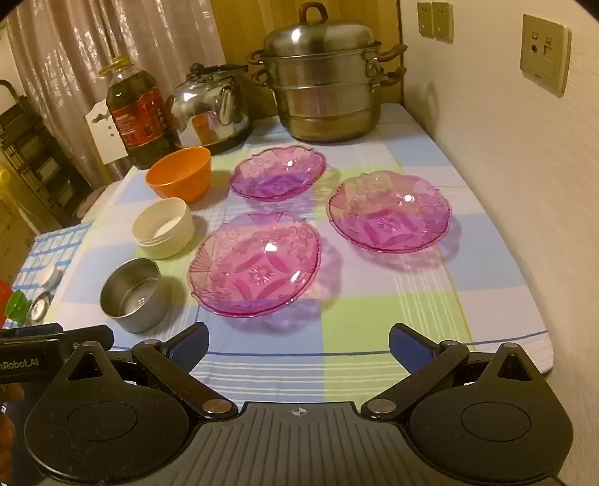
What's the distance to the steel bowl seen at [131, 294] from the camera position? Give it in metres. approx. 0.406 m
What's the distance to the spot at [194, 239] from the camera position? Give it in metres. approx. 0.471 m
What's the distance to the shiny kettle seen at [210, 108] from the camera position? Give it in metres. approx. 0.599 m
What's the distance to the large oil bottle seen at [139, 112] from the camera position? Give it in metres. approx. 0.582 m
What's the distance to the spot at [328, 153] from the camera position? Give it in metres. approx. 0.582 m
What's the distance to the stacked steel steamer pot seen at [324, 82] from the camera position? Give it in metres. approx. 0.485 m
